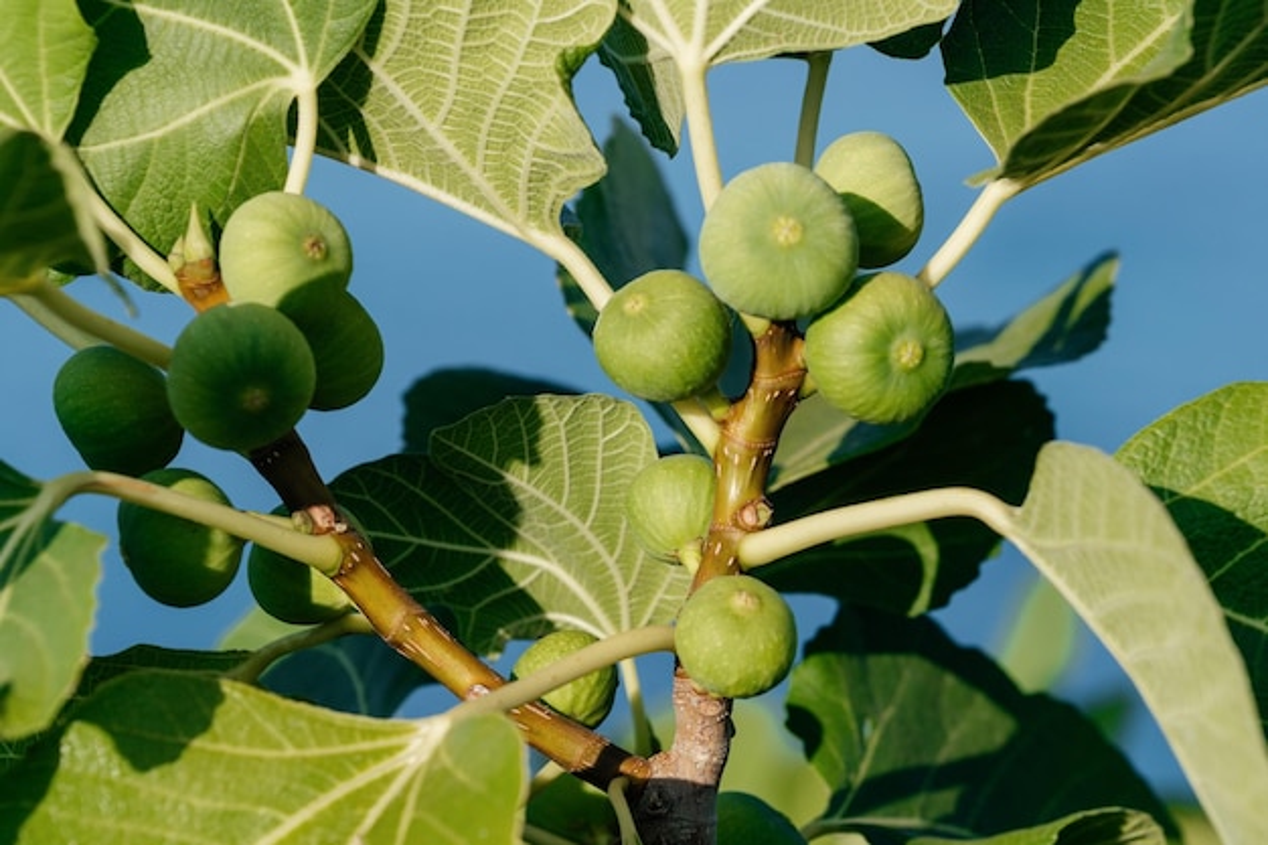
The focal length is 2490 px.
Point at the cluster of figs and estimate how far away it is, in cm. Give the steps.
Pixel: (845, 359)
Opposite edges: (679, 659), (857, 132)
Apparent size = sqrt((857 - 679)^2 + (659 - 132)^2) = 556 px
True size: about 13.5 cm
Depth = focal length * true size / apparent size = 2490 * 13.5 / 556 = 60.5 cm
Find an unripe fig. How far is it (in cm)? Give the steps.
Pixel: (778, 244)
Opposite edges: (716, 199), (845, 288)
Apparent size = sqrt((845 - 716)^2 + (288 - 199)^2) = 157 px
True size: about 3.8 cm
Depth = focal length * true size / apparent size = 2490 * 3.8 / 157 = 60.3 cm
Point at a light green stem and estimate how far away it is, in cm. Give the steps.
Pixel: (874, 521)
Opposite edges: (740, 546), (1009, 505)
Apparent size = sqrt((1009 - 740)^2 + (546 - 505)^2) = 272 px
True size: about 6.6 cm
Depth = focal length * true size / apparent size = 2490 * 6.6 / 272 = 60.4 cm
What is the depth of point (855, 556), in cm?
84.9
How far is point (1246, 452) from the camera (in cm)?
65.5
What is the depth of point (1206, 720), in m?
0.528
